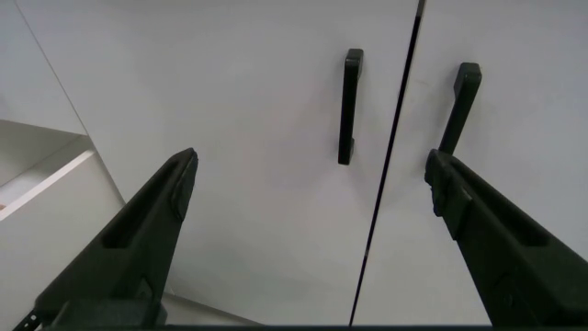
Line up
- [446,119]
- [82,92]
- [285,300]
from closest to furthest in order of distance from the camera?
1. [446,119]
2. [82,92]
3. [285,300]

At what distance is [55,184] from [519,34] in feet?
1.708

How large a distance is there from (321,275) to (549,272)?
0.403m

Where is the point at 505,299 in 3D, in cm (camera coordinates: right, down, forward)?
(5.6, 3.5, 7.8)

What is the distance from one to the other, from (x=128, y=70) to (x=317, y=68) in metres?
0.202

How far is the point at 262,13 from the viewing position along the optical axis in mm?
232

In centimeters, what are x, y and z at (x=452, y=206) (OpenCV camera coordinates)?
(5.6, 1.4, 10.5)

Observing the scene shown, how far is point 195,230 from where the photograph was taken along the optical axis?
0.471m

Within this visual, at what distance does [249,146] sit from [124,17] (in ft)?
0.547

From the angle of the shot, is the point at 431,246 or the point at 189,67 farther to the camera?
the point at 431,246

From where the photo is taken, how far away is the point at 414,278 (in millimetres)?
388

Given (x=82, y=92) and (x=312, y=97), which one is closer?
(x=312, y=97)

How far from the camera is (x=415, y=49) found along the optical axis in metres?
0.217

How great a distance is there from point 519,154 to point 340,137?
0.479 feet

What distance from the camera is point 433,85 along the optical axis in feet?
0.751

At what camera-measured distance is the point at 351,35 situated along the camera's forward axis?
22.3 centimetres

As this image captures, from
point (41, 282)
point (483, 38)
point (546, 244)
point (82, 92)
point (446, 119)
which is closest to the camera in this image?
point (546, 244)

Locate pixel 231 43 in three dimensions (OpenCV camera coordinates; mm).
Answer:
(-52, -106, 256)

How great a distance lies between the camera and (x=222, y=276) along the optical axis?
542mm

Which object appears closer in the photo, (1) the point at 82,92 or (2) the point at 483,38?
(2) the point at 483,38

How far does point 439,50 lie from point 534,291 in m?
0.189

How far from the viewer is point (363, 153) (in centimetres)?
28.8

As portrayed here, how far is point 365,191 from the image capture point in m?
0.318
